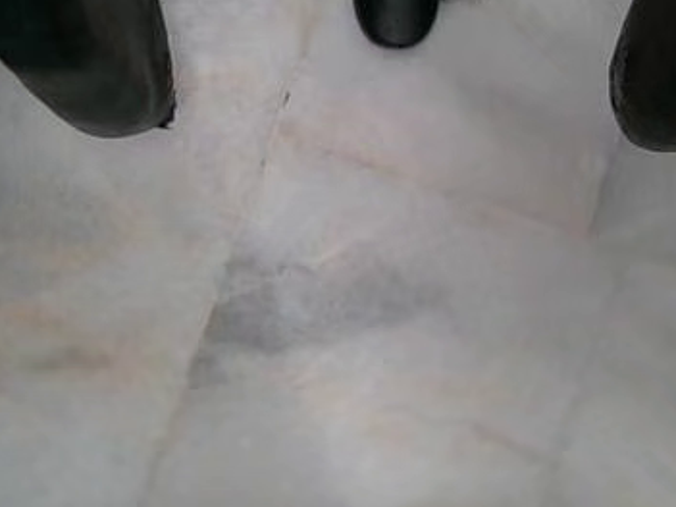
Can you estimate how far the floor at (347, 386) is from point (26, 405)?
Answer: about 10.6 inches
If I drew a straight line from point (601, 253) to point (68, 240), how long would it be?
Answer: about 17.5 inches
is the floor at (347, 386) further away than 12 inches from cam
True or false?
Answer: true
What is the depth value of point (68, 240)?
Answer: about 25.0 inches
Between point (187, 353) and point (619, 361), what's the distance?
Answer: about 14.4 inches
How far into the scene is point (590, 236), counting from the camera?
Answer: about 25.4 inches
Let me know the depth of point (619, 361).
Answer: about 25.8 inches
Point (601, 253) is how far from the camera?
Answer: about 25.5 inches
